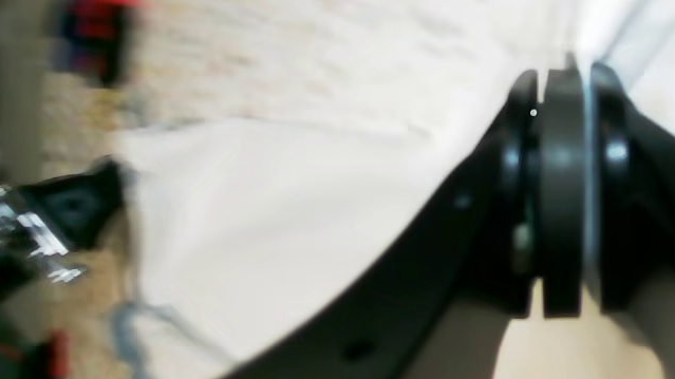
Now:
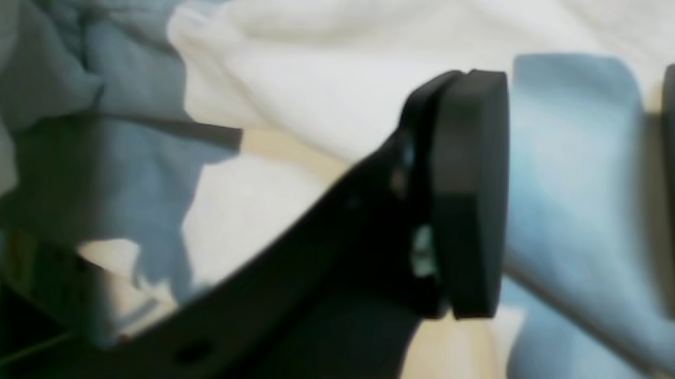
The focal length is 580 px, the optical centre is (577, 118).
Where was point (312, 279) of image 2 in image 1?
on the gripper
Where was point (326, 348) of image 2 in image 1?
on the gripper
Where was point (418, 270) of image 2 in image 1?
on the gripper
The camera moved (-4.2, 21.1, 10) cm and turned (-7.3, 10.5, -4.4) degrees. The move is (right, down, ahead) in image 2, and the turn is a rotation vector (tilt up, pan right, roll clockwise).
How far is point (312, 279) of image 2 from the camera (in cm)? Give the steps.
Same point in image 1: it moves with the camera, so can't triangulate
Estimated depth ≈ 6.5 cm
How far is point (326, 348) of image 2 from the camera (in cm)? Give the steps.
Same point in image 1: it moves with the camera, so can't triangulate
Estimated depth ≈ 6.6 cm
